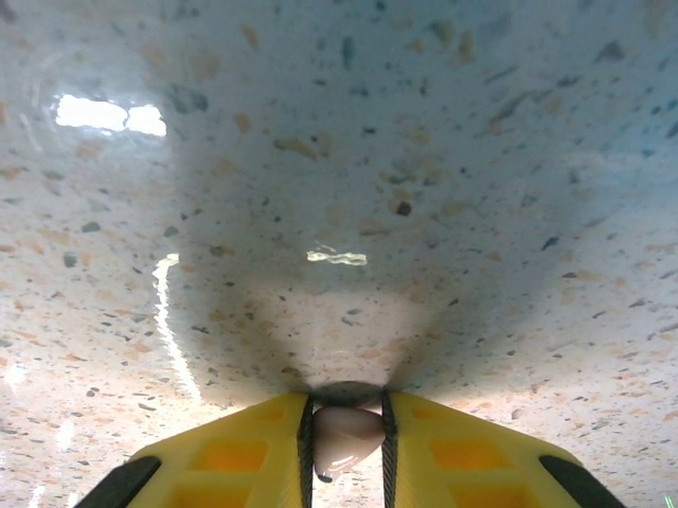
Estimate how far from the lens the pale whitish earbud @ (344, 436) is. Measure in cm. Answer in JSON.
Answer: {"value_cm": 8.4}
Kindly provide the distance between the surface at (477, 369) and the pale whitish earbud @ (344, 436). Measure in cm. Answer in JSON.
Answer: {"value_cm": 3.0}
What's the z-distance of the surface at (603, 434) from the camera (cm)? Answer in JSON.
Answer: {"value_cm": 11.1}
Is the surface at (507, 416) less than 4 cm from the camera? Answer in JSON.
Answer: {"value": false}
Does the surface at (140, 454) appear closer to the camera than the surface at (637, 367) in this picture? Answer in JSON.
Answer: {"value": true}
depth from camera for the surface at (477, 369)
Measure in cm. Answer in JSON.
Answer: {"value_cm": 8.3}
